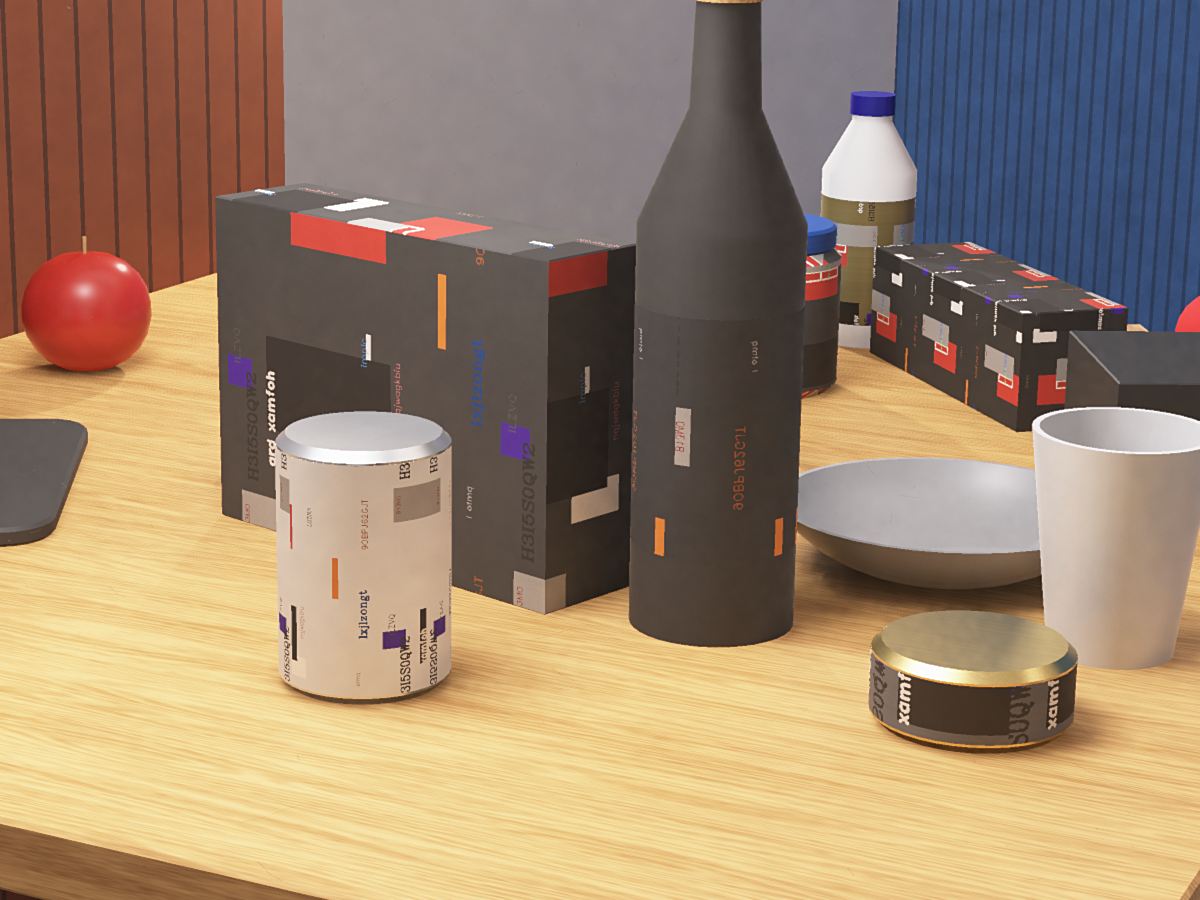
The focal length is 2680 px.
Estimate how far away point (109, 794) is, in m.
1.027
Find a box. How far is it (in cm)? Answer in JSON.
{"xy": [981, 326], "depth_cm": 161.0}
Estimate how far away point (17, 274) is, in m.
1.777
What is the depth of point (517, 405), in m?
1.227
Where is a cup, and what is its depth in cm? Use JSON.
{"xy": [1117, 529], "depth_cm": 115.7}
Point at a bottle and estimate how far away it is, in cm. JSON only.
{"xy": [867, 204], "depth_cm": 176.0}
